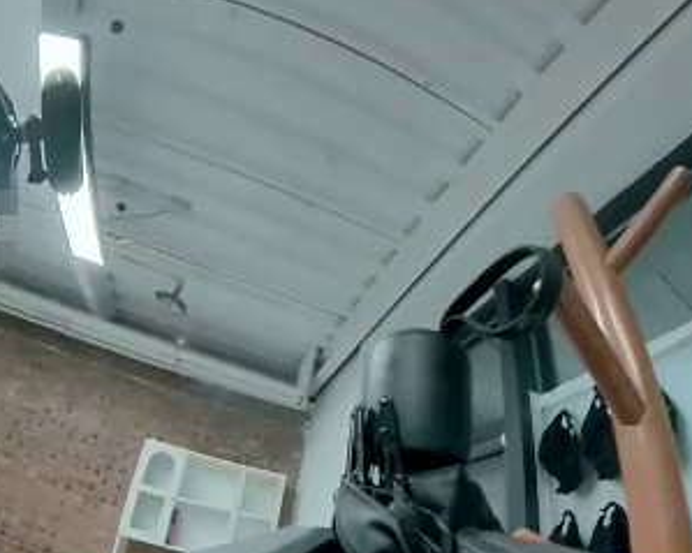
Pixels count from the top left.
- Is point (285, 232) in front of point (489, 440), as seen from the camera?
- Nope
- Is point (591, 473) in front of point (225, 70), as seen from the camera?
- Yep
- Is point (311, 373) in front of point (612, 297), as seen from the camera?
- Nope
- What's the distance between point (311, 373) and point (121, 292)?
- 1.60 meters
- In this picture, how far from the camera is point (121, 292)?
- 2.53 meters
